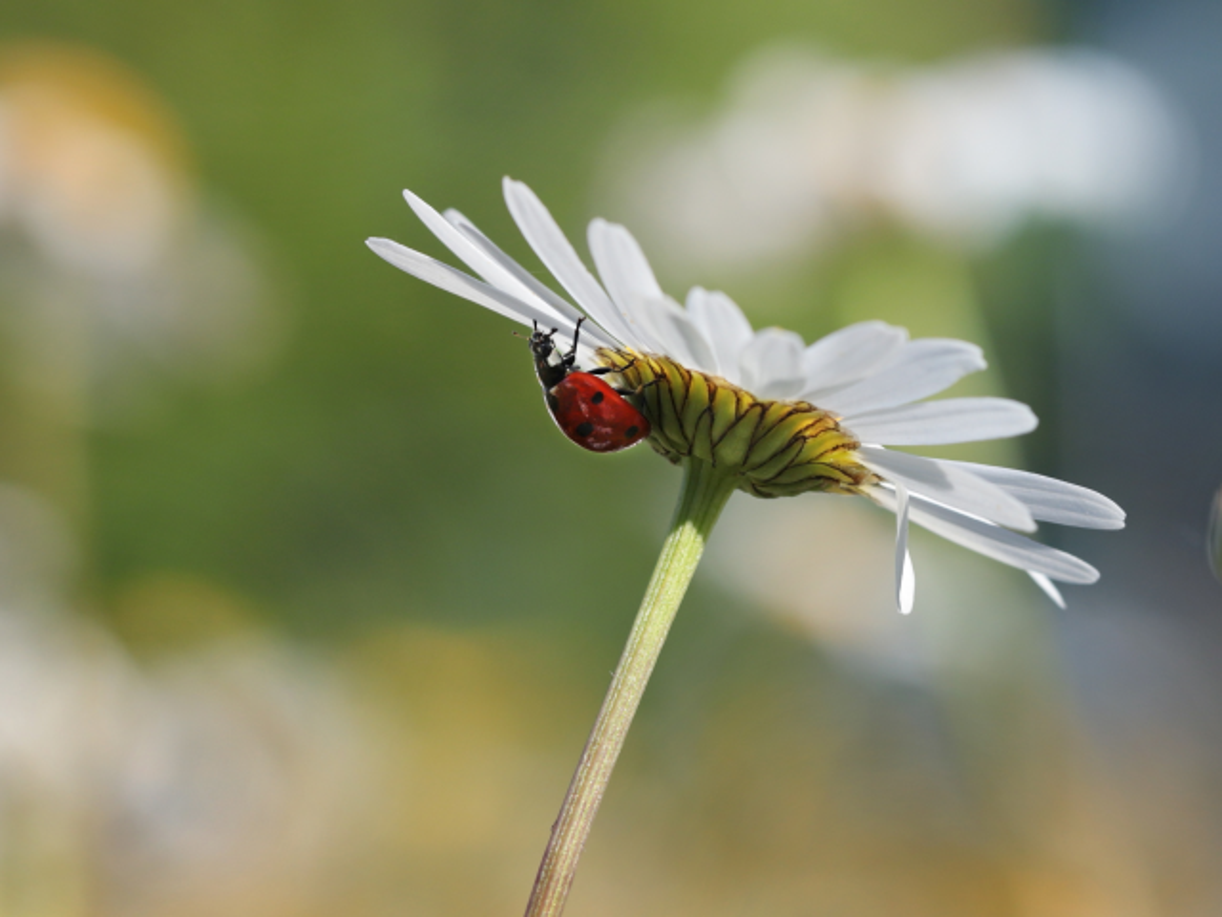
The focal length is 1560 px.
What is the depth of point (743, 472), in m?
0.088
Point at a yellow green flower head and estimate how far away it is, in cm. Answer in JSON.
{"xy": [776, 392], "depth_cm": 8.4}
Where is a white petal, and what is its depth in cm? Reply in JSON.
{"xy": [991, 539], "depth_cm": 8.2}
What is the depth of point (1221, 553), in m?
0.074
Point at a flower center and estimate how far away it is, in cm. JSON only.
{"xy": [741, 428], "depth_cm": 8.9}
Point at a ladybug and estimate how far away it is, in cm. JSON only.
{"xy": [585, 398], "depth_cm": 8.5}
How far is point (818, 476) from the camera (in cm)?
9.0
